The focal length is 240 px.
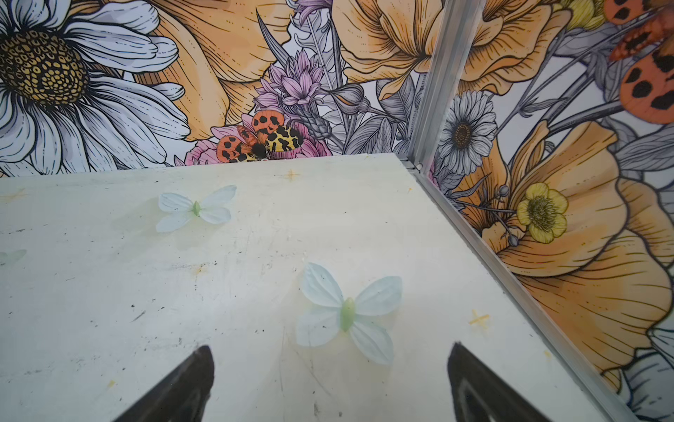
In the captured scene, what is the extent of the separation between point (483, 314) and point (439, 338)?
56mm

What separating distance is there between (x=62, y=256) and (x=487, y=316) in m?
0.45

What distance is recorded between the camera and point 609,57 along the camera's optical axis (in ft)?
0.69

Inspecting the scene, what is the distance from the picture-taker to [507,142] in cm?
31.3

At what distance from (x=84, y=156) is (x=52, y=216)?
131mm

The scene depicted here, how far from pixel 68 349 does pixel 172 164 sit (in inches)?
11.94

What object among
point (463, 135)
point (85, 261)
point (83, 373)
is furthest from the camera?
point (463, 135)

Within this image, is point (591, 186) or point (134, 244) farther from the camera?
point (134, 244)

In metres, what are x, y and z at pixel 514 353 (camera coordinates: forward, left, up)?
(0.203, -0.159, -0.106)

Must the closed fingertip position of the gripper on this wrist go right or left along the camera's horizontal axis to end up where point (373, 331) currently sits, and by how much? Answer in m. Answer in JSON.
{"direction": "right", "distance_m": 0.040}

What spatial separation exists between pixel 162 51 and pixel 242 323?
354 mm

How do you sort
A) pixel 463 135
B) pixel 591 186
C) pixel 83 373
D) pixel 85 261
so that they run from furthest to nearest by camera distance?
pixel 463 135 → pixel 85 261 → pixel 591 186 → pixel 83 373

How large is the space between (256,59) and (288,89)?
58 mm

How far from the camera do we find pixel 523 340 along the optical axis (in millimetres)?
211

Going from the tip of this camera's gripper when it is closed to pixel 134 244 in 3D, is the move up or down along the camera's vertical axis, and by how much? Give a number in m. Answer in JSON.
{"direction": "up", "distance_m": 0.027}

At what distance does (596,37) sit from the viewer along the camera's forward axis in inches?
8.56

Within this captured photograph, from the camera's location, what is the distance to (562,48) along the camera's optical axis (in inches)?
9.58

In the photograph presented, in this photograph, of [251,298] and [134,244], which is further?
[134,244]

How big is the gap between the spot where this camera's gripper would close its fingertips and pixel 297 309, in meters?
0.14

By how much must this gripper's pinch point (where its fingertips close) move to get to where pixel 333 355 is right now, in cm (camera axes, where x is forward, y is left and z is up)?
(10.3, -0.3, -5.3)

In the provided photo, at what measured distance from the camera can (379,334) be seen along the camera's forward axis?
0.691 ft

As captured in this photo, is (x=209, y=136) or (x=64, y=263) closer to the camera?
(x=64, y=263)

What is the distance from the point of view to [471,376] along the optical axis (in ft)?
0.25

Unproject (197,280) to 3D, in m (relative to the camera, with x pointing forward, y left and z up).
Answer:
(0.243, 0.137, -0.055)

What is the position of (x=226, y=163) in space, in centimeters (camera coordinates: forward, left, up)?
(40.6, 18.0, 9.4)

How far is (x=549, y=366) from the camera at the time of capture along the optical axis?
0.20m

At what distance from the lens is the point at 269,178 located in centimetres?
37.9
